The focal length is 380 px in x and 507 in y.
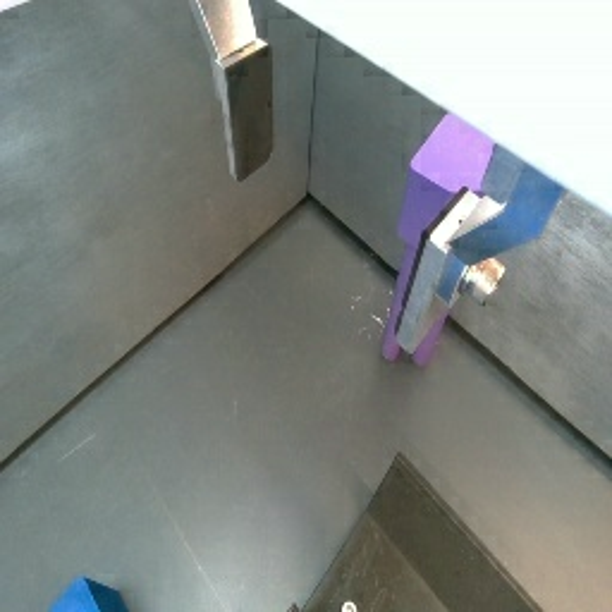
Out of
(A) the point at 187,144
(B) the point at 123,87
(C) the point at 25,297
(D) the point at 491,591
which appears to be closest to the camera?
(D) the point at 491,591

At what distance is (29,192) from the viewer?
280 mm

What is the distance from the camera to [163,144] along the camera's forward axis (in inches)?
12.90

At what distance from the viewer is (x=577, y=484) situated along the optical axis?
27.6 cm

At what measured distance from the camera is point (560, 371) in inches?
11.40

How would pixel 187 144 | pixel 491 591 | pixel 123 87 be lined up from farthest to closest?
pixel 187 144 > pixel 123 87 > pixel 491 591

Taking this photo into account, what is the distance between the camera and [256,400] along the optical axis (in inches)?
12.12

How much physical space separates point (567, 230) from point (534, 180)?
0.258 meters

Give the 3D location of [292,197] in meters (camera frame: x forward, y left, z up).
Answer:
(0.398, 0.006, 0.089)

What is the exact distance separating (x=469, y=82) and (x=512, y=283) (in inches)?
10.88

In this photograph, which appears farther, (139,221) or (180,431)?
(139,221)

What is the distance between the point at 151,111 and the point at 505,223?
0.312 m

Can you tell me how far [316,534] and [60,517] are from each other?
0.184 meters

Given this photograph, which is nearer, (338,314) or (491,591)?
(491,591)

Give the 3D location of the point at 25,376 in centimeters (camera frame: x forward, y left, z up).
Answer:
(28.4, 20.9, -3.9)

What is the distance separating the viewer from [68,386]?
29.8cm

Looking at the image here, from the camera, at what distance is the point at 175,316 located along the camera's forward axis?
346mm

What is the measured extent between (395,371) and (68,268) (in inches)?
10.81

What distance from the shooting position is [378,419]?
0.300m

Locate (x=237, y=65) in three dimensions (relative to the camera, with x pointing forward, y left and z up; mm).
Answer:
(122, 20, 60)

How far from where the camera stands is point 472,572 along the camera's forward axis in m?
0.226

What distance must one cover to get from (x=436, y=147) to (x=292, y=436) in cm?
18.5
